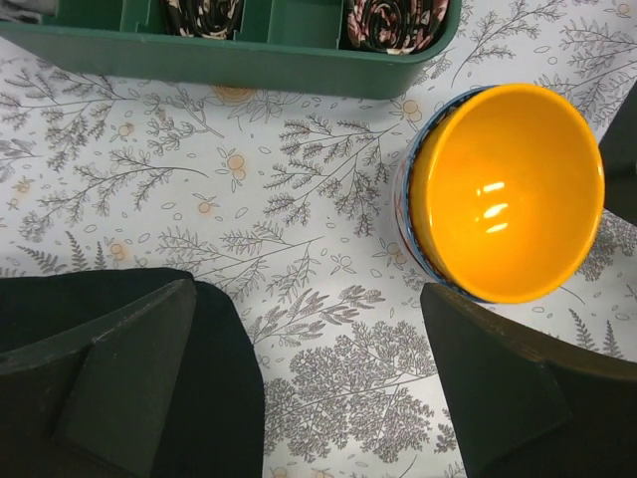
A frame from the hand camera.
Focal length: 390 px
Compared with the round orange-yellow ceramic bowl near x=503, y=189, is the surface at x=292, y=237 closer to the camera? no
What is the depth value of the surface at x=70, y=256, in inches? About 12 in from the camera.
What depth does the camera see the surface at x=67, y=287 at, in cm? Its depth is about 27 cm.
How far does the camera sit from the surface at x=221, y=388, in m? It's 0.27 m away.
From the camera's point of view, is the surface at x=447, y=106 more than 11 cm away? yes
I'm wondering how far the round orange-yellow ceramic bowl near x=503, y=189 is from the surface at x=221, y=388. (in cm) About 23 cm apart.
